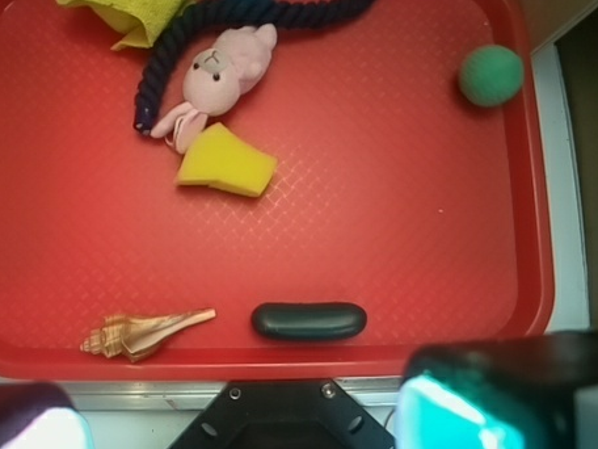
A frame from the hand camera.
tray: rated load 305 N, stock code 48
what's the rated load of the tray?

the tray's rated load is 305 N.

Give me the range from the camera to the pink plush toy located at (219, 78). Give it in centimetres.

Approx. 27.5cm.

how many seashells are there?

just one

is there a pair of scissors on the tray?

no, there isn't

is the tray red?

yes, it's red

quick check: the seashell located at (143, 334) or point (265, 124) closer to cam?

The seashell located at (143, 334).

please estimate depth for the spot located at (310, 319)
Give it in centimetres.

Approx. 26.7cm.

